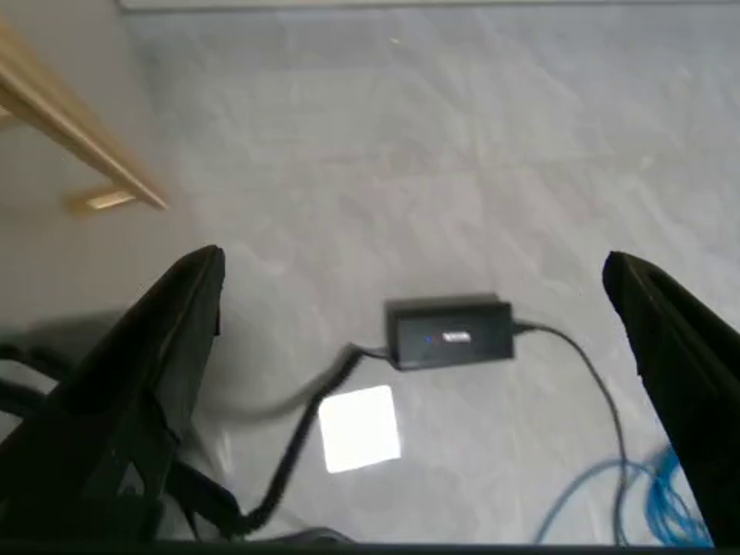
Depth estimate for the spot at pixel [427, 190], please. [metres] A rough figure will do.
Maybe 0.85 metres.
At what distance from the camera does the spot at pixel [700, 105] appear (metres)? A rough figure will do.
I'd estimate 0.96 metres.
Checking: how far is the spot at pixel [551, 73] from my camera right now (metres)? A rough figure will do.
0.89 metres or so.
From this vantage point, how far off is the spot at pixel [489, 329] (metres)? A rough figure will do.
Roughly 0.85 metres.
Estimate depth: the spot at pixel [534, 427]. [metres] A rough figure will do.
Close to 0.92 metres.
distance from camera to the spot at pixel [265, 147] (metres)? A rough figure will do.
0.78 metres.
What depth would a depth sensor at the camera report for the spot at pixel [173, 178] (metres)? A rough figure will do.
0.75 metres or so.
